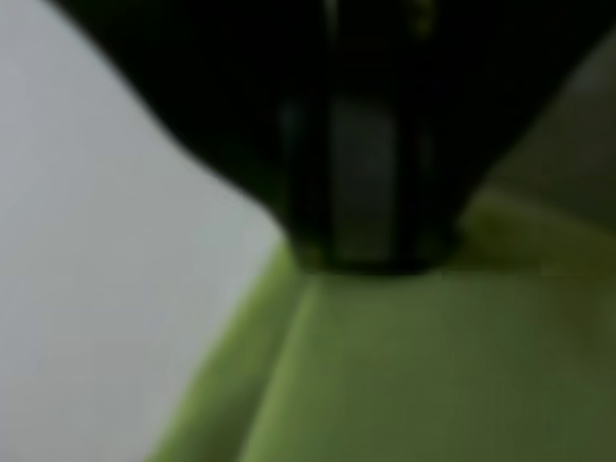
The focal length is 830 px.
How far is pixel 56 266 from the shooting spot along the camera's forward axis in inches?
5.45

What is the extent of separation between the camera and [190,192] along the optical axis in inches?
5.46

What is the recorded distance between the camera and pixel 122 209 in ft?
0.45

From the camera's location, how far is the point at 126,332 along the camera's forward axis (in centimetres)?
13.9

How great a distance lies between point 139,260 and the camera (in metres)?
0.14

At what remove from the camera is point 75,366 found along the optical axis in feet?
0.46

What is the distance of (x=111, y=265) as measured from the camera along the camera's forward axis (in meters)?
0.14

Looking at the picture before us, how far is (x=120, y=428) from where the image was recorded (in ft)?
0.46

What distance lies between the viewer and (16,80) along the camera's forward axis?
0.14m
